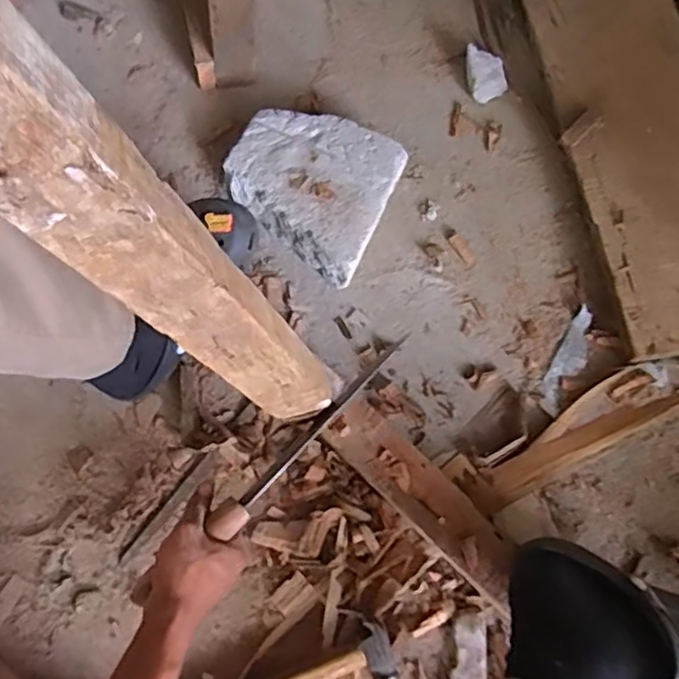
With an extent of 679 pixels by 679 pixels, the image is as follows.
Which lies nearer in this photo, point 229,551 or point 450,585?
point 229,551

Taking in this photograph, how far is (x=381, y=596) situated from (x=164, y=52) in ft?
2.503

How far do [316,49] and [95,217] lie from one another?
68.9 centimetres

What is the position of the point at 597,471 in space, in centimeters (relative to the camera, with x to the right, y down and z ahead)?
(28.9, 14.7, 77.0)

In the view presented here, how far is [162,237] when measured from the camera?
1.091 ft

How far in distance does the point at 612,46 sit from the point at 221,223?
61.1 centimetres

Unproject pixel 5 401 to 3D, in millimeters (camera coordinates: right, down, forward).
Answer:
(-400, 73, 733)

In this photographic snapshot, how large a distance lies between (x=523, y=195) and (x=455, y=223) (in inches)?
4.07

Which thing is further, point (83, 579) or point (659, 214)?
point (659, 214)

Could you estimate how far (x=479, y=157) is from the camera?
86.7cm

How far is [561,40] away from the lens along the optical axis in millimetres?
897

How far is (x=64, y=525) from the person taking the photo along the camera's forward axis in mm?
689

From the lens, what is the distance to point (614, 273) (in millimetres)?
792

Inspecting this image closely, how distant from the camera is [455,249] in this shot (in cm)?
82.6

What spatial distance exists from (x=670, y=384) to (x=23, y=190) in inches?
29.54

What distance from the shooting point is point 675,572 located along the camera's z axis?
74.7cm

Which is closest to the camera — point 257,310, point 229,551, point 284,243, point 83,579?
point 257,310

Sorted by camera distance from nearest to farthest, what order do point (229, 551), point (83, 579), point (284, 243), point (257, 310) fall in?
1. point (257, 310)
2. point (229, 551)
3. point (83, 579)
4. point (284, 243)

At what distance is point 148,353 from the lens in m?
0.671

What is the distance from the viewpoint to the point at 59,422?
0.729 m

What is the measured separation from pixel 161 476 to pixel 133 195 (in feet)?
1.564

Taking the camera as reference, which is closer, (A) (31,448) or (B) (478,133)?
(A) (31,448)

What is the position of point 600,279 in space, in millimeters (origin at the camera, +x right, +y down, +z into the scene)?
(321, -78, 829)
